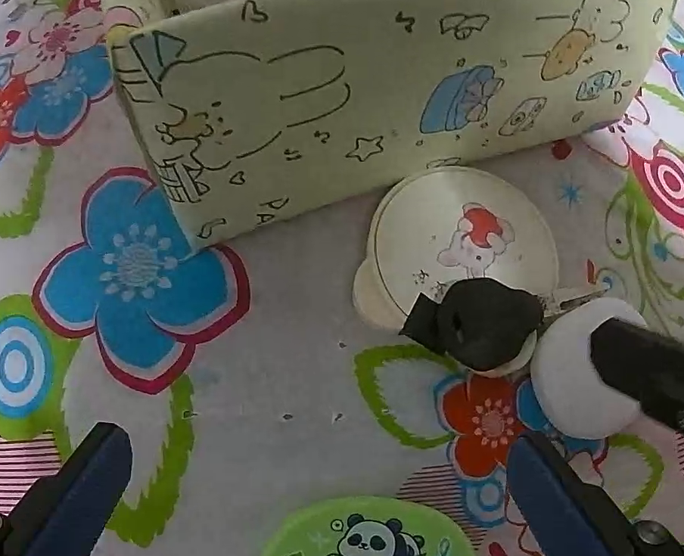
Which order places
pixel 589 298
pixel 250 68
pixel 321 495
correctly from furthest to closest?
pixel 589 298 → pixel 321 495 → pixel 250 68

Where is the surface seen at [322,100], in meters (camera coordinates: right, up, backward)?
(-0.005, 0.047, -0.116)

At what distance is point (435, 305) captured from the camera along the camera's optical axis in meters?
0.155

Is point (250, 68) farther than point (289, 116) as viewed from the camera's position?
No

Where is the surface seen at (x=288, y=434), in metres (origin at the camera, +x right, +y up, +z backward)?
(-0.017, -0.051, -0.145)

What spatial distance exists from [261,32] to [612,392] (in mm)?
152

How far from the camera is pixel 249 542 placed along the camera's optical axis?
0.427ft

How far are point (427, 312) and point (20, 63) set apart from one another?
27.3 centimetres

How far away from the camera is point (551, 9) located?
4.22 inches

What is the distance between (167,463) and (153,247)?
0.081 m

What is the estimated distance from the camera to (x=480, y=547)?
13.3 cm

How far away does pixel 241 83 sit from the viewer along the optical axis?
101 mm

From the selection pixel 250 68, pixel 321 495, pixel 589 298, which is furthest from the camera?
pixel 589 298

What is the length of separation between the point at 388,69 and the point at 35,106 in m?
0.198

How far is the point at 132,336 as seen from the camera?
15.4 centimetres

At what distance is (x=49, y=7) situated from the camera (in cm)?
23.5

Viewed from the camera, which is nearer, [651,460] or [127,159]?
[651,460]

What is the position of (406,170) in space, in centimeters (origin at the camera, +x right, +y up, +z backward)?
(2.4, 4.0, -16.9)

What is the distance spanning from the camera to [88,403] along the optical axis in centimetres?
14.4

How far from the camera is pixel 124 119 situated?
0.193 m

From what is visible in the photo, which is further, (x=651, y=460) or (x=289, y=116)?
(x=651, y=460)

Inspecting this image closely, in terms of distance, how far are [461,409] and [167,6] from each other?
0.180 m

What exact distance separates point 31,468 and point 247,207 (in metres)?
0.126
